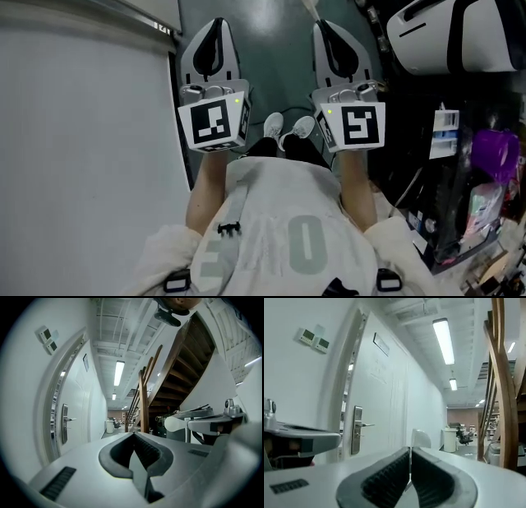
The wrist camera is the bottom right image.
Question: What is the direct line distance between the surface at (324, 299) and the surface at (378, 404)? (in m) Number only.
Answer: 0.949

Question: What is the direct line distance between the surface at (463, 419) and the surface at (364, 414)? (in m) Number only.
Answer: 3.907

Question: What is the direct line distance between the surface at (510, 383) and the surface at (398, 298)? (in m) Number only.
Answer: 1.643

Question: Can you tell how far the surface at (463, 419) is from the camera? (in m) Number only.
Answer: 3.701

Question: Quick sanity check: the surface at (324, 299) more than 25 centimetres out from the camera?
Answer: Yes.

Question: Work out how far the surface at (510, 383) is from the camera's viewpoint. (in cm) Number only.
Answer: 83.3

